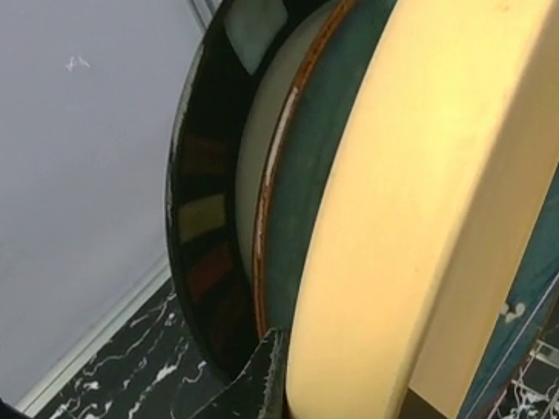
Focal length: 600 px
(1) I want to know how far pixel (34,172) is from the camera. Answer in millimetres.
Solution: 763 millimetres
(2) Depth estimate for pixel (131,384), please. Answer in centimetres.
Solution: 75.7 centimetres
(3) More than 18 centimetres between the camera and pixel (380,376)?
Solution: no
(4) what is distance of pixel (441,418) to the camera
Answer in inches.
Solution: 3.3 inches
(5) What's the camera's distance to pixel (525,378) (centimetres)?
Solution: 59.8 centimetres
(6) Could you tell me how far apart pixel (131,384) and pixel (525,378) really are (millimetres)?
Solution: 474 millimetres
